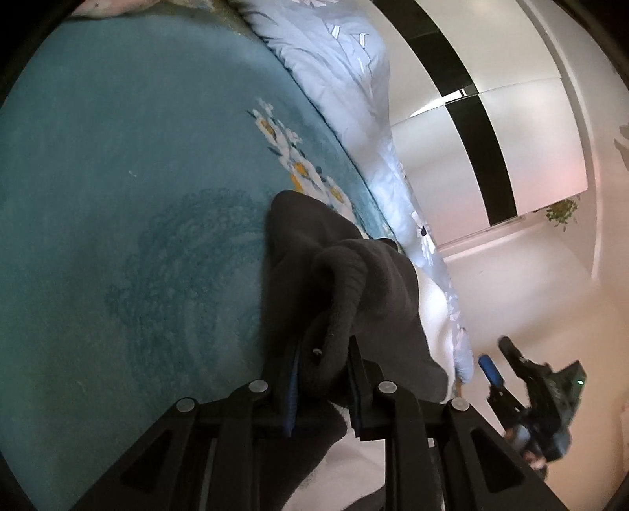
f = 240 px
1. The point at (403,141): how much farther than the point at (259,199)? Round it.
About 48 inches.
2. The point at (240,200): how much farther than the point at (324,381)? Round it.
About 3 inches.
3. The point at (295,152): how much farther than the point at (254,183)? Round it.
About 3 inches.
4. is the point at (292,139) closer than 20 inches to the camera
Yes.
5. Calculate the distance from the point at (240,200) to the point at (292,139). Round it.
About 7 inches.
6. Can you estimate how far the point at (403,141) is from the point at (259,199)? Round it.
About 64 inches.
